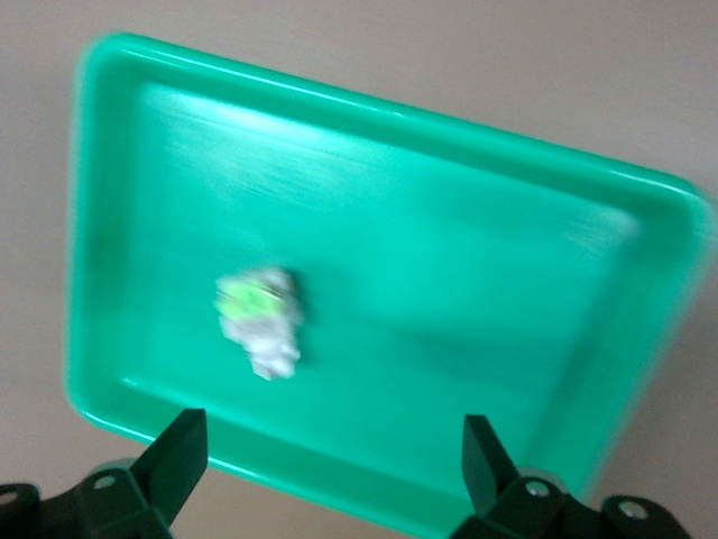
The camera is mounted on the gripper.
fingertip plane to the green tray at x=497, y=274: 8.9 centimetres
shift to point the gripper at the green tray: 8.7 centimetres to the right; 5.4 centimetres up
